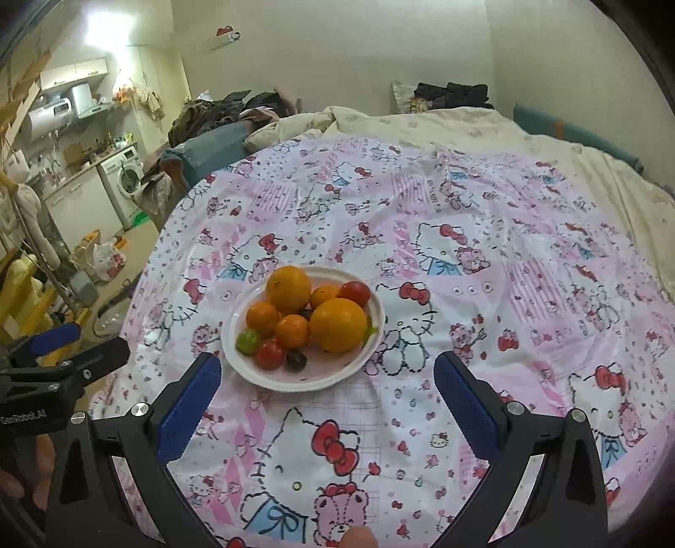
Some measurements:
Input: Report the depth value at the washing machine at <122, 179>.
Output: In camera coordinates, the washing machine at <122, 179> has a depth of 74.8 in.
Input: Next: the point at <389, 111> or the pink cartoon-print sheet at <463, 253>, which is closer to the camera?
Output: Of the point at <389, 111> and the pink cartoon-print sheet at <463, 253>, the shallower in depth is the pink cartoon-print sheet at <463, 253>.
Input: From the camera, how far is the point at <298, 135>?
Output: Seen from the camera, the point at <298, 135> lies at a depth of 31.5 in.
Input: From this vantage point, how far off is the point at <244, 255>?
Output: The z-distance from the camera to the point at <244, 255> is 16.9 in.
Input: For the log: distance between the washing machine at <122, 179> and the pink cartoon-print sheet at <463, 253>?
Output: The washing machine at <122, 179> and the pink cartoon-print sheet at <463, 253> are 115.9 in apart.
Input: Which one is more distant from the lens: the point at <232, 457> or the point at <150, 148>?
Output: In terms of distance to the camera, between the point at <232, 457> and the point at <150, 148> the larger belongs to the point at <150, 148>.
